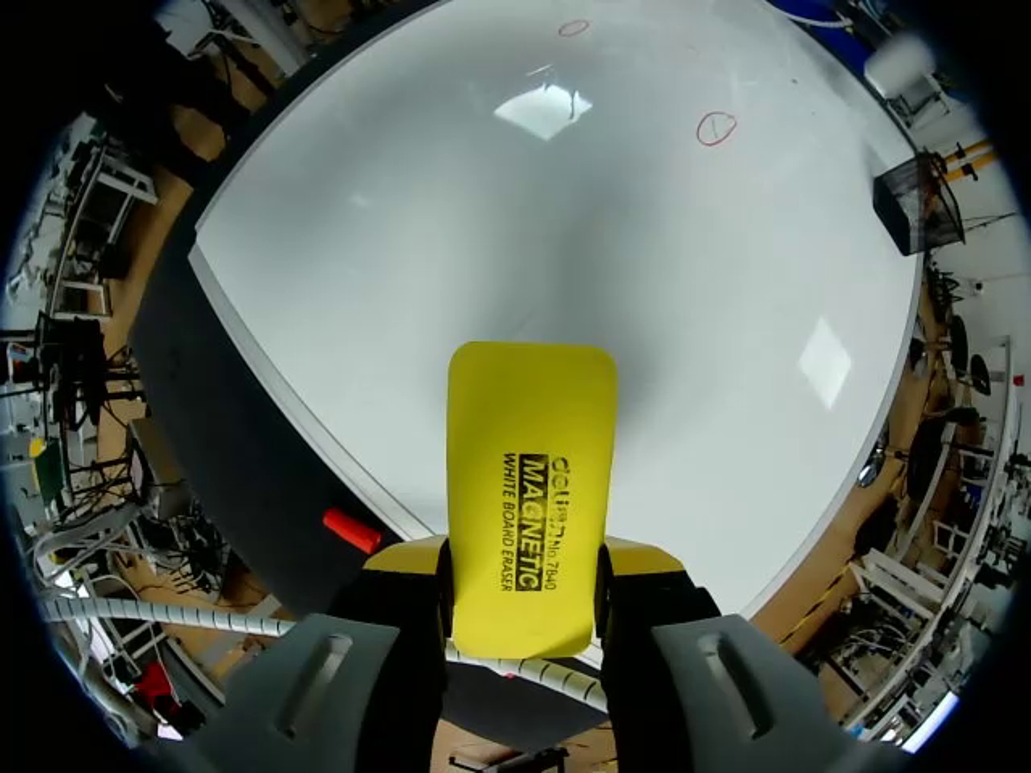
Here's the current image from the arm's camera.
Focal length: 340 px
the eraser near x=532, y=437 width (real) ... 0.04 m
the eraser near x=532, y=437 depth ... 0.09 m
